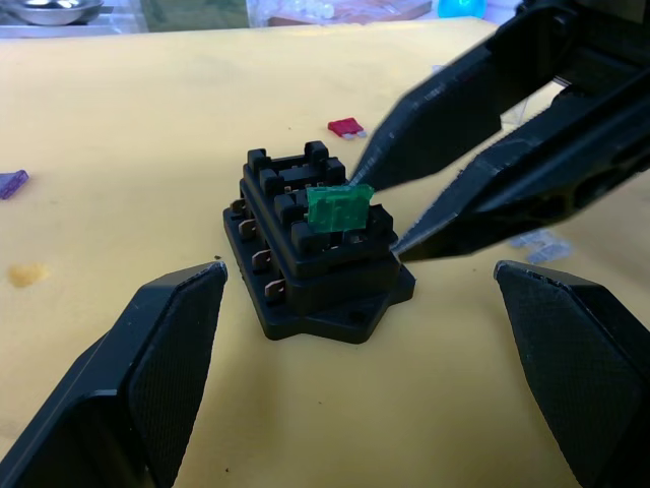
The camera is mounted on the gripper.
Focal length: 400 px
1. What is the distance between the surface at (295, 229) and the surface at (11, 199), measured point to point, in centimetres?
14.7 cm
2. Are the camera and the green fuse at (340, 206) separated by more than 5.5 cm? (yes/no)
yes
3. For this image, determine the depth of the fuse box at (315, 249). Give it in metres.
0.113 m
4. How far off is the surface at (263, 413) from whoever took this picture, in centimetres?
10.3 cm
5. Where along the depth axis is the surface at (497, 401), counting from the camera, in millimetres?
101 mm
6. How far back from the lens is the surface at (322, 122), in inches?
9.9 in
